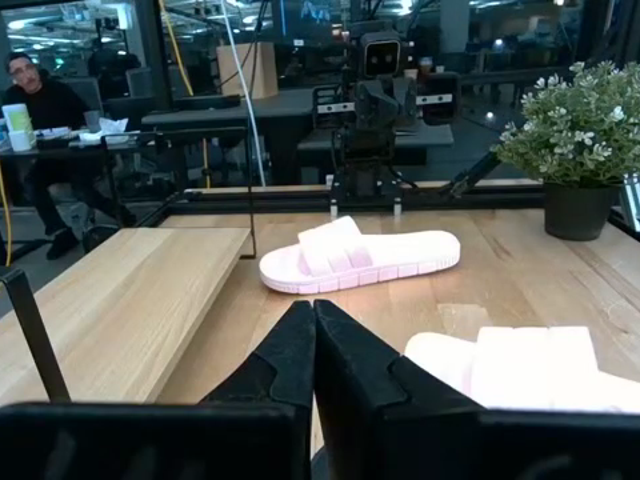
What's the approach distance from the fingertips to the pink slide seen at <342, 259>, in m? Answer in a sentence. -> Counting only the direction the gripper points, the pink slide seen at <342, 259> is ahead of the jaw tips by 0.385 m.
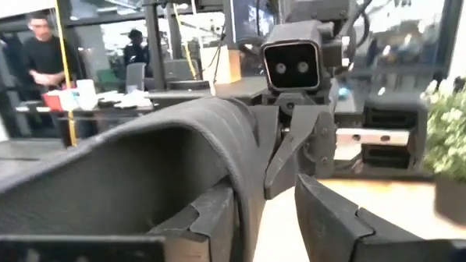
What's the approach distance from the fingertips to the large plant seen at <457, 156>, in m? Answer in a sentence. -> Counting only the direction the gripper points, the large plant seen at <457, 156> is ahead of the jaw tips by 0.211 m.
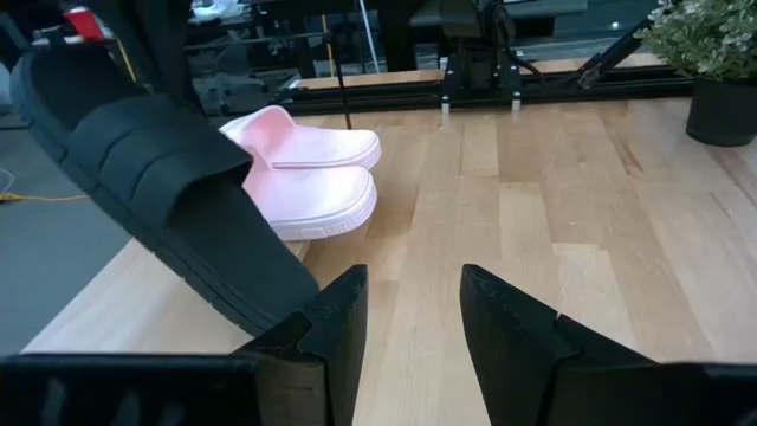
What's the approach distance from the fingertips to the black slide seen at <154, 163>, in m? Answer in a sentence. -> Counting only the direction the gripper points, the black slide seen at <154, 163> is ahead of the jaw tips by 0.127 m.
